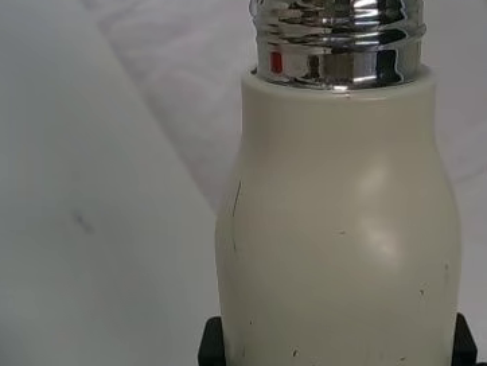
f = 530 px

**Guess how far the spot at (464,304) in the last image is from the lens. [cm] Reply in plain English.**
48.8 cm or so.

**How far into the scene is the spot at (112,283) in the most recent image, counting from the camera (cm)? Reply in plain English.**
It's roughly 35.2 cm from the lens.

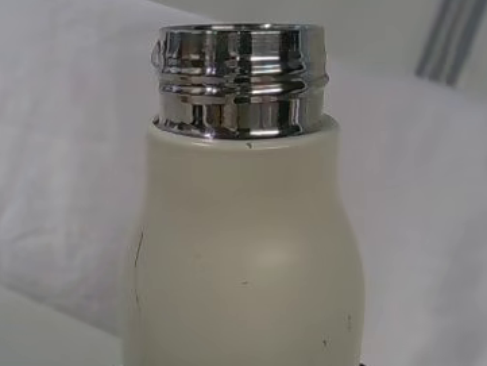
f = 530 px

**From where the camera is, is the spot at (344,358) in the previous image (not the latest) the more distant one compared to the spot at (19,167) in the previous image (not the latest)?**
nope

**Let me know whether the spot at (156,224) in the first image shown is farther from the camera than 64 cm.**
nope

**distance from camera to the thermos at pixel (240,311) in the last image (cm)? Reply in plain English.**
Close to 12.1 cm.

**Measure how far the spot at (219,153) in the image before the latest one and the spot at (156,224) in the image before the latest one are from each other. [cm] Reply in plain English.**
approx 16.7 cm

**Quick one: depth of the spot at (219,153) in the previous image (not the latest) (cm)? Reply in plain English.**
57.4 cm.

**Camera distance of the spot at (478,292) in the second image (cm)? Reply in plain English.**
48.5 cm, roughly.

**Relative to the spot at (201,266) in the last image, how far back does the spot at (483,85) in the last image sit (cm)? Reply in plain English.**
The spot at (483,85) in the last image is 55.8 cm farther back.

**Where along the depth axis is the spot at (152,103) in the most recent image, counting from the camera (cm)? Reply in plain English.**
Around 53.1 cm.

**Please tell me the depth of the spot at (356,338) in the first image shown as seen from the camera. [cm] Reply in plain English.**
It's 13.0 cm away.

